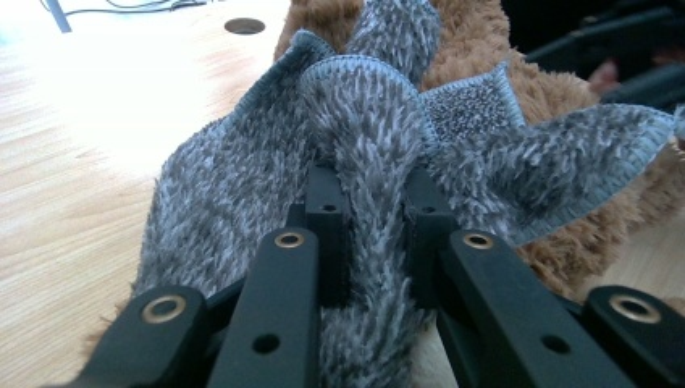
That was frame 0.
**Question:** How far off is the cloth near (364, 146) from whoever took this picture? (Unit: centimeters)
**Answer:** 9.5 cm

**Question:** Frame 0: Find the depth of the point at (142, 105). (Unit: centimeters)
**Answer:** 30.6 cm

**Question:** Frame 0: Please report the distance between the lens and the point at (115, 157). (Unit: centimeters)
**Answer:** 26.0 cm

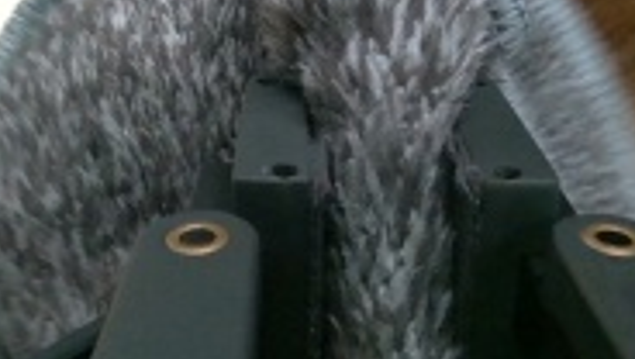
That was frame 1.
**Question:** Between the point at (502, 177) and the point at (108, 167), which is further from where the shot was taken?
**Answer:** The point at (108, 167)

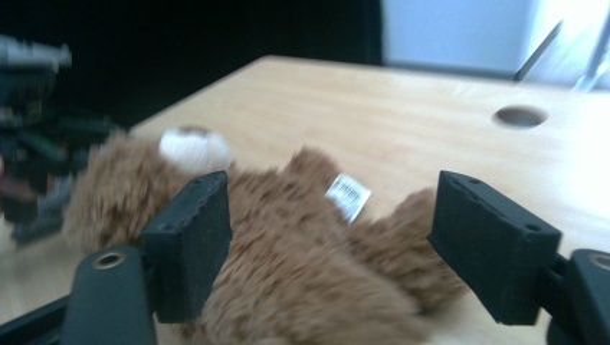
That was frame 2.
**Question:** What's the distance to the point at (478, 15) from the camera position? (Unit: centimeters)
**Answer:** 145.4 cm

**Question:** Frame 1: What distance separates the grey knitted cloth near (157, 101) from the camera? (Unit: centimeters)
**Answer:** 11.0 cm

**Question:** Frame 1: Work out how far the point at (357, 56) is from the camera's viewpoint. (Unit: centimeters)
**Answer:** 9.5 cm

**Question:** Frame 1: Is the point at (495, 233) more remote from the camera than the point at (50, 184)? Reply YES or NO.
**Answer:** NO

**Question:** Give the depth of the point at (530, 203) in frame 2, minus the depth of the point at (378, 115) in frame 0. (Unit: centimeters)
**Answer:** 17.4 cm

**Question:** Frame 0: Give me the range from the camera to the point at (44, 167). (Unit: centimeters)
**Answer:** 24.8 cm

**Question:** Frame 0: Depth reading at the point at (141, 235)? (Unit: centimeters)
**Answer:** 21.7 cm

